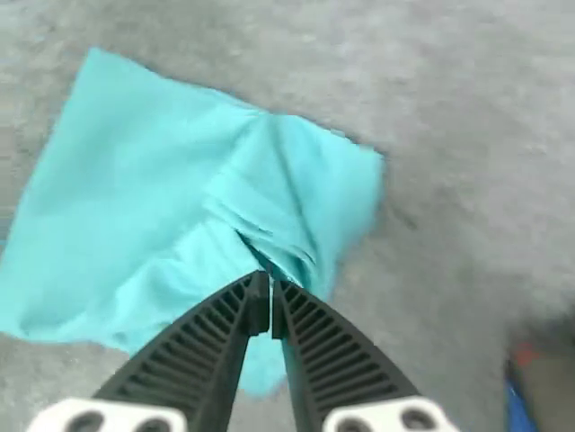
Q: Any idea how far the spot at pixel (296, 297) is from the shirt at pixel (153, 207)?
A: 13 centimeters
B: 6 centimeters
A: A
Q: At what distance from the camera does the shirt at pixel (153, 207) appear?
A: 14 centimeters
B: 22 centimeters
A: B
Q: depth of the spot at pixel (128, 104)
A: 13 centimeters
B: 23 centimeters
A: B
